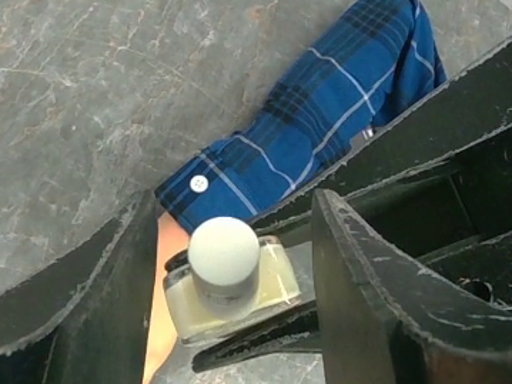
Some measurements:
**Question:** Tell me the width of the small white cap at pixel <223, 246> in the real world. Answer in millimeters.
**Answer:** 19 mm

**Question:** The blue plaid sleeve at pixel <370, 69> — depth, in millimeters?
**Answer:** 540 mm

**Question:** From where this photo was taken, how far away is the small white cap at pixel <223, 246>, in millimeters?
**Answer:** 161 mm

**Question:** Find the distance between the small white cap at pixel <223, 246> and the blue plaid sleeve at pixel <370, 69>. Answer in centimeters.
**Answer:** 40.5 cm

